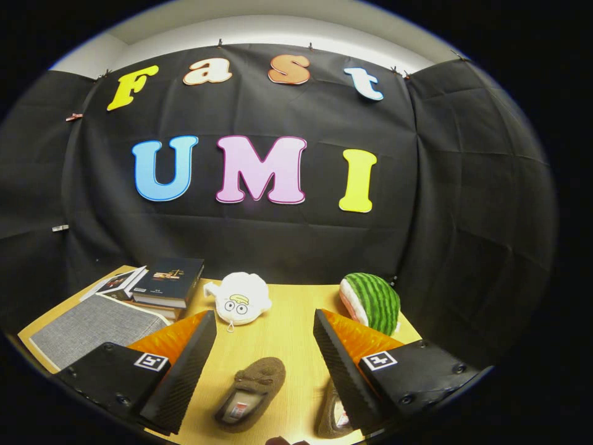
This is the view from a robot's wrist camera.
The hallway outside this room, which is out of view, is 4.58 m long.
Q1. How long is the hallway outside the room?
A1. The hallway outside the room is 4.58 m long.

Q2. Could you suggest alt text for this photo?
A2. A fisheye view of a two-fingered gripper over a wooden table with slippers, books and soft toys, in front of a dark backdrop with colourful letters.

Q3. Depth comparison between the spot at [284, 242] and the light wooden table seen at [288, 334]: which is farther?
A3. Farther: the spot at [284, 242]

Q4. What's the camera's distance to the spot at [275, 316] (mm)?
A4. Approximately 549mm.

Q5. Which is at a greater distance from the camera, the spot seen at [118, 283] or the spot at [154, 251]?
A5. The spot at [154, 251], I'd say.

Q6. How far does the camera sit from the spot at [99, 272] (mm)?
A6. Approximately 632mm.

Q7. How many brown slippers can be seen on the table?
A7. There are two brown slippers on the table.

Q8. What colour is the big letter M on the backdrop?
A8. Light purple or pink

